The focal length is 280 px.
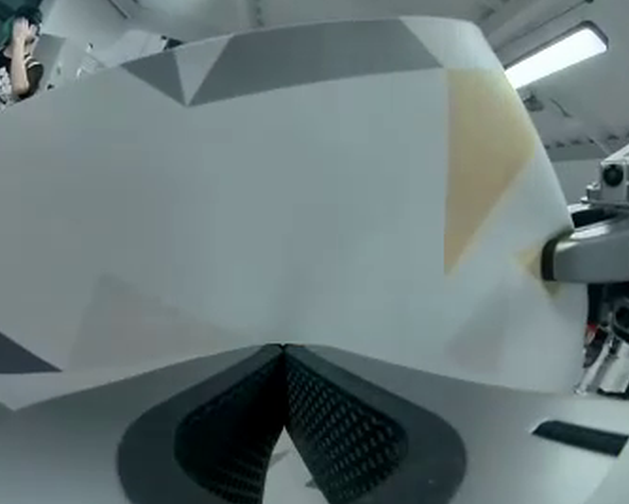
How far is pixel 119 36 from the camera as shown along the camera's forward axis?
8.876ft

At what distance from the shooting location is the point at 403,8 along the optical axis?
171.8 centimetres

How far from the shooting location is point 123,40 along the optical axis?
2814mm

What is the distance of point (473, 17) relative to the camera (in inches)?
60.69

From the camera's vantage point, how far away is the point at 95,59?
216.2 centimetres
